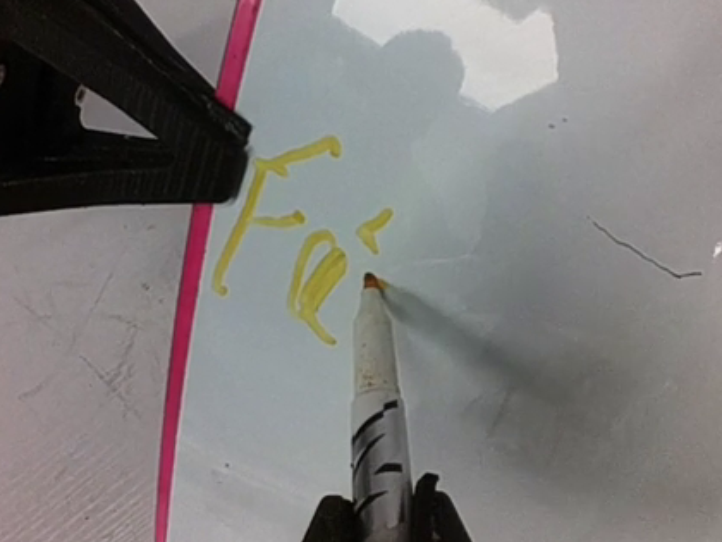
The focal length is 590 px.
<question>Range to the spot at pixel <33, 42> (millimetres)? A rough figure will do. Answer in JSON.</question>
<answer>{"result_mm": 109}</answer>
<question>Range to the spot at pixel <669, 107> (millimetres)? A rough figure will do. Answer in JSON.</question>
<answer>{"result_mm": 93}</answer>
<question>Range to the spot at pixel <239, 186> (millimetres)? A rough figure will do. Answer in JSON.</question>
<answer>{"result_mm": 133}</answer>
